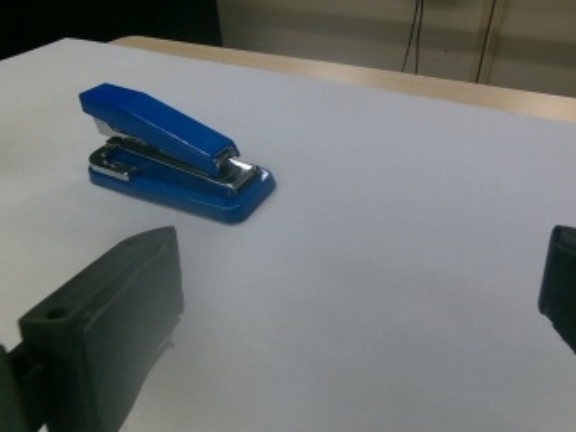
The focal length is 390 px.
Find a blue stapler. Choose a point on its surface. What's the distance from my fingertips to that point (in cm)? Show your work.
Where the fingertips would meet: at (356, 238), depth ~ 11.2 cm
Blue stapler: at (164, 161), depth ~ 25.2 cm
Ahead = object depth - fingertip depth = 25.2 - 11.2 = 14.0 cm
Right of the fingertips ~ -11.2 cm
Down from the fingertips ~ -4.2 cm
Total distance = sqrt(ahead**2 + right**2 + down**2) = sqrt(14.0**2 + (-11.2)**2 + (-4.2)**2) = 18.4 cm
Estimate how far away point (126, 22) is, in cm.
97.9
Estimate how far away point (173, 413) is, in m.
0.15
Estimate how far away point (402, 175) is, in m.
0.27
